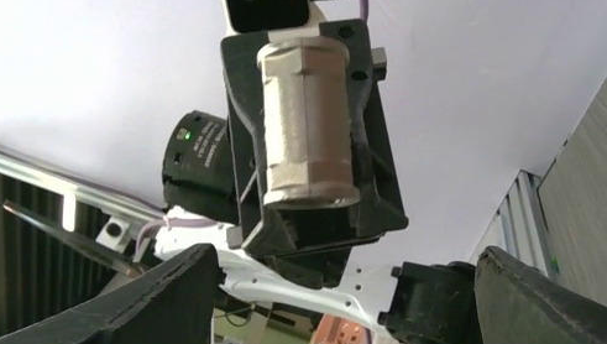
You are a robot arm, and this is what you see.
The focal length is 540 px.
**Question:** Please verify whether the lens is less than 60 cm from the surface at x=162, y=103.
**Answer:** No.

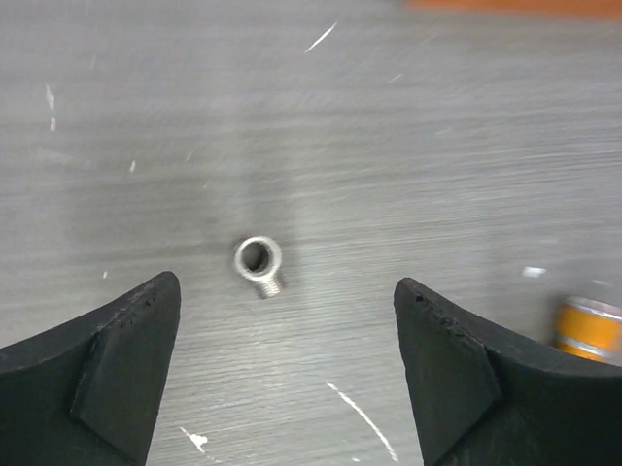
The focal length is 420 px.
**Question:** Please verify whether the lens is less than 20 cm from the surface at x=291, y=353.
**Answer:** No.

